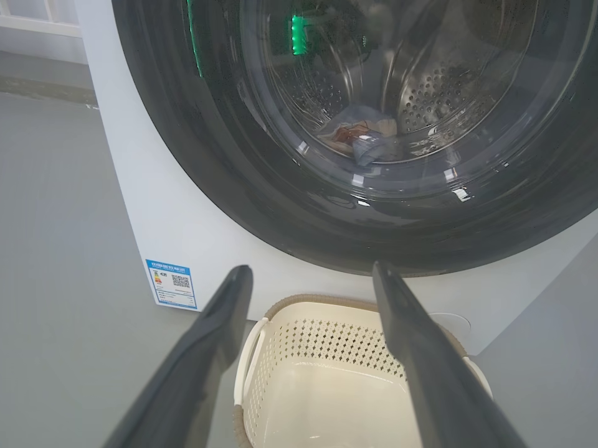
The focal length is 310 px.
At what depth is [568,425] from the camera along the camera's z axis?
17.81 inches

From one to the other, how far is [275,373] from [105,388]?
239 mm

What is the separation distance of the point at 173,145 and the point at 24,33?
50.66 inches

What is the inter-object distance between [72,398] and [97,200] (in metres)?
0.46

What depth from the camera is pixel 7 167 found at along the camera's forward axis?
76.7 centimetres

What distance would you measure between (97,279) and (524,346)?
830 mm

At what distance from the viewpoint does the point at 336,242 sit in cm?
34.6

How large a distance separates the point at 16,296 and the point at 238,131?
0.53 metres

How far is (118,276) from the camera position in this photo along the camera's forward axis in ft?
1.94

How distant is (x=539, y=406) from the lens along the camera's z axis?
47.5 cm

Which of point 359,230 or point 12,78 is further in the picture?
point 12,78

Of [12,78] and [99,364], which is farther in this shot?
[12,78]

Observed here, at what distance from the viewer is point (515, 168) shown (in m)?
0.28

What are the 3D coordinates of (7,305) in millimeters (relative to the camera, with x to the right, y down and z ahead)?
(-486, 135, 519)

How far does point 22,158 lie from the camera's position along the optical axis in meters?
0.79

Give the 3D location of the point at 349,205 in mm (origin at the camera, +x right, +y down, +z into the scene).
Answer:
(56, -20, 331)

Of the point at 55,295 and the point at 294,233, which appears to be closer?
the point at 294,233

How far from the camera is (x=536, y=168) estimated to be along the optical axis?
271 millimetres

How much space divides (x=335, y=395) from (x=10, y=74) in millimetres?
1367

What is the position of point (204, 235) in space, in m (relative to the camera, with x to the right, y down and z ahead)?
(-0.124, 0.016, 0.412)

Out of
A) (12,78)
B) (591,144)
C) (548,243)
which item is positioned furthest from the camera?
(12,78)

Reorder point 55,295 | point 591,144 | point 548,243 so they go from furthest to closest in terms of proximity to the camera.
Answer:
point 55,295 > point 548,243 > point 591,144

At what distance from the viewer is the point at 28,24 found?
3.365 ft
